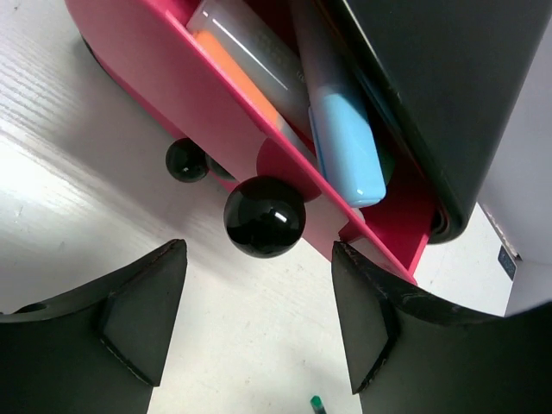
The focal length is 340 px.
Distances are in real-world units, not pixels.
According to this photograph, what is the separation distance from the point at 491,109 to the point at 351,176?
0.327 ft

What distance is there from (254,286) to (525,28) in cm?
26.5

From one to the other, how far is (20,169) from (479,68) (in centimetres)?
25.8

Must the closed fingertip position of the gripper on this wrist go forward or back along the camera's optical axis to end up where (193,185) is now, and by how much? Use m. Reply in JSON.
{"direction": "forward", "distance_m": 0.123}

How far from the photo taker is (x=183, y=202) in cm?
26.8

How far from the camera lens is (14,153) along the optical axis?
0.202m

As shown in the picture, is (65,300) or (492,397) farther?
(65,300)

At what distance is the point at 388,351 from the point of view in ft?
0.254

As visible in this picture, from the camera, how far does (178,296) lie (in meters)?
0.139

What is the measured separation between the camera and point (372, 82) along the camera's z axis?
11.6 centimetres

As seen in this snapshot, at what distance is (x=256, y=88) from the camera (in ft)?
0.437

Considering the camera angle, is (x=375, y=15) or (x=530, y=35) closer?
(x=375, y=15)

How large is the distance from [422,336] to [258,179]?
87 millimetres

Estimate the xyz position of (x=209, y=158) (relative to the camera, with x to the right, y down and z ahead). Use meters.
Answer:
(-0.041, -0.035, 0.228)

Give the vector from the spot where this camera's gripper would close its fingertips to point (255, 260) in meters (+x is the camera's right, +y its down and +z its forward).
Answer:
(-0.007, 0.030, 0.162)

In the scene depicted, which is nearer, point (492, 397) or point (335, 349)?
point (492, 397)

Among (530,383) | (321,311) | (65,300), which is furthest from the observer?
(321,311)

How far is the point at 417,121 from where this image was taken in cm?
12.7

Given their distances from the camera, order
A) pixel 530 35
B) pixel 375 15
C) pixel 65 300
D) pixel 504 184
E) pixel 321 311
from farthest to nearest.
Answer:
1. pixel 504 184
2. pixel 321 311
3. pixel 530 35
4. pixel 375 15
5. pixel 65 300

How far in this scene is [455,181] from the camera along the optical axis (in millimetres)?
147

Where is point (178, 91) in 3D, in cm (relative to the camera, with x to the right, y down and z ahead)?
(-3.4, -4.4, 12.6)

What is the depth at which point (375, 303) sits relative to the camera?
0.085 m

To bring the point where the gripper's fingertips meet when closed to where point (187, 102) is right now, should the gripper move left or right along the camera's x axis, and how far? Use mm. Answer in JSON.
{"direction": "left", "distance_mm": 26}

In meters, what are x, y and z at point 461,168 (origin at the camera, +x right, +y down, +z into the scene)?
(0.085, -0.019, 0.150)

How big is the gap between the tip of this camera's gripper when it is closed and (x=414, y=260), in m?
0.077

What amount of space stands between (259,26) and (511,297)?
33.69 inches

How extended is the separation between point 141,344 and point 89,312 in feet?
0.107
